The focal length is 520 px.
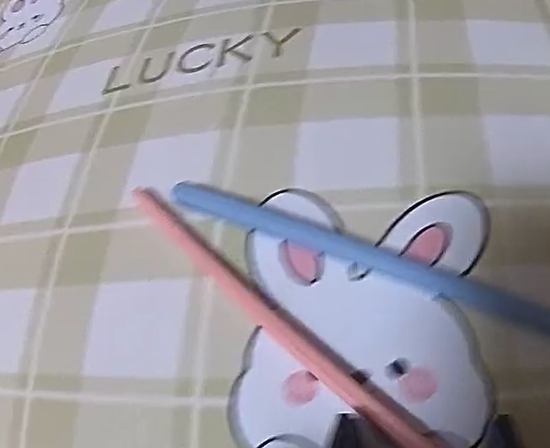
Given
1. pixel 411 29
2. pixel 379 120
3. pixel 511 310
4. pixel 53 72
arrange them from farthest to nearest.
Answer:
pixel 53 72, pixel 411 29, pixel 379 120, pixel 511 310

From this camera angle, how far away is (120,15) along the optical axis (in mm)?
270

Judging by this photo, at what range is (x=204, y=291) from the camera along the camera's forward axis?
0.158 meters

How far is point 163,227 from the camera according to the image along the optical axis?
175 mm

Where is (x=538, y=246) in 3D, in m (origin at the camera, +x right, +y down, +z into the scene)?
(0.077, 0.006, 0.139)

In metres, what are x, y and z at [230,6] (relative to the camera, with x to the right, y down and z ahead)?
(-0.028, -0.108, 0.245)

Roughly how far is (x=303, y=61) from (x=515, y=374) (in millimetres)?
146

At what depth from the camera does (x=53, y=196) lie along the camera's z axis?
0.201 m

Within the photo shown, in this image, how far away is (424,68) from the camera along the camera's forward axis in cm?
19.0

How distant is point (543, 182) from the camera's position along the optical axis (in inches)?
5.91

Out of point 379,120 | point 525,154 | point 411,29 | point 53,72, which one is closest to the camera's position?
point 525,154

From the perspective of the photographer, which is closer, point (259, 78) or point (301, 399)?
point (301, 399)

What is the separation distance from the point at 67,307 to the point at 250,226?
70 millimetres

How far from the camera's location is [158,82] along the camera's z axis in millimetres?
222

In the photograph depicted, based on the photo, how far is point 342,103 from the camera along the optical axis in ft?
0.616

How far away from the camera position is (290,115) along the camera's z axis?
19.0 cm

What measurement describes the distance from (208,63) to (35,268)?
11.0 centimetres

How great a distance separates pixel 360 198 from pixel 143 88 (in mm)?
119

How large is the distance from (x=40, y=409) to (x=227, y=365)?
6.9 cm

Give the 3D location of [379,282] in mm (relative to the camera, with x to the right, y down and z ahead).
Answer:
(30, 17, 145)

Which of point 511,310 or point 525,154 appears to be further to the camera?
point 525,154

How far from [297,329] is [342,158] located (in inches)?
2.42

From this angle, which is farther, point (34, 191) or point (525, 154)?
point (34, 191)
